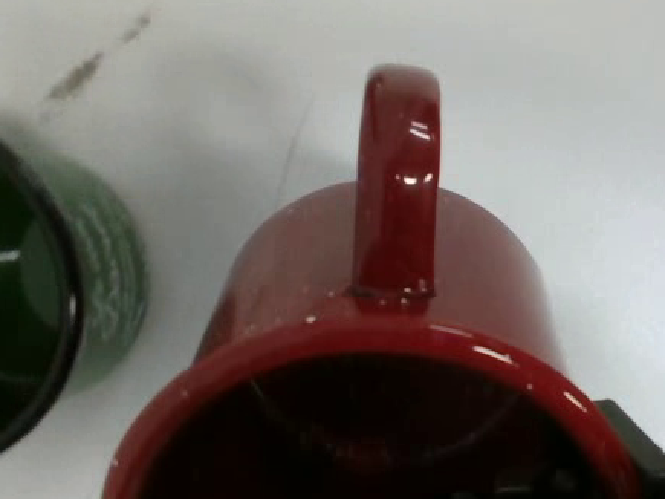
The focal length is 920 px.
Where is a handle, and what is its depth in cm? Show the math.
Pixel: (401, 101)
Endpoints: (392, 295), (403, 65)
Apparent span = sqrt((403 - 392)**2 + (295 - 65)**2) = 230 px
Physical span ~ 3.6 cm
Distance = focal length * physical span / apparent span = 920 * 3.6 / 230 = 14.4 cm
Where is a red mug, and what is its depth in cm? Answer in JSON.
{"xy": [323, 438], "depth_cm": 23.7}
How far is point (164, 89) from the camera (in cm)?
29.2
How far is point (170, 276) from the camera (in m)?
0.301
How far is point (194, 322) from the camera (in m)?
0.303
